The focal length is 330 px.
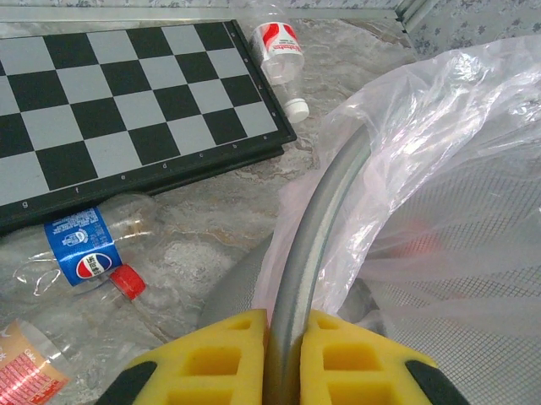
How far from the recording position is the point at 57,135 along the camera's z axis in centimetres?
29.8

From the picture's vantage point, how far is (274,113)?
39.8 cm

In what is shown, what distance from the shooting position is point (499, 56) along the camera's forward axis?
125mm

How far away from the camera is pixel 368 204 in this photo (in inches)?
4.25

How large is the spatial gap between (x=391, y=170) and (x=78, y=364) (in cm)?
30.9

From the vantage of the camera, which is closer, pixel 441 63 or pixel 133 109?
pixel 441 63

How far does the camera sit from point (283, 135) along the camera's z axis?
394 millimetres

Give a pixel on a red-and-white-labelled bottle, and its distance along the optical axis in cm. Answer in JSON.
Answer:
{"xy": [279, 46], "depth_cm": 40.8}

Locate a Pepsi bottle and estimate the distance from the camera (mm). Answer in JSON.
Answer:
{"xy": [84, 253], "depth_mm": 262}

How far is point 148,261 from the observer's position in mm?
331

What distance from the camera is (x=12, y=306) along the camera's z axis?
268 millimetres

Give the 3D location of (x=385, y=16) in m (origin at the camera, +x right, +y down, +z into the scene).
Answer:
(0.218, -0.370, 0.649)

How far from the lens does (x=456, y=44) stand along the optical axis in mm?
634

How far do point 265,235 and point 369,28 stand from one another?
451mm

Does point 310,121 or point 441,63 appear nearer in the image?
point 441,63

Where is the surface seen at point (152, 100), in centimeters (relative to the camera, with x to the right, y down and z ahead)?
(-12.7, -10.7, 34.4)

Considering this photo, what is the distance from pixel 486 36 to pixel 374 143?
66.3 cm

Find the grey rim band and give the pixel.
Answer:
(317,228)

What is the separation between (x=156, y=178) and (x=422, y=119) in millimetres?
264

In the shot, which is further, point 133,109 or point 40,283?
point 133,109
